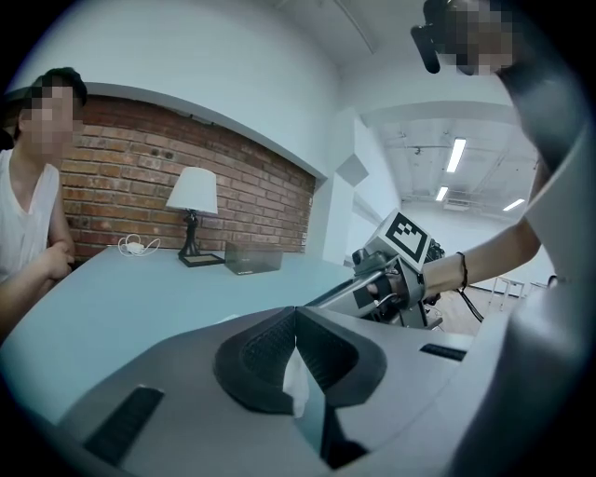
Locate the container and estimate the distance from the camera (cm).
(252,259), 48 cm
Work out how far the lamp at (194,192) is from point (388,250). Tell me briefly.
Looks like 60 cm.
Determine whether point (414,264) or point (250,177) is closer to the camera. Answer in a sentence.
Point (414,264) is in front.
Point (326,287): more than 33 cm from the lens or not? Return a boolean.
true
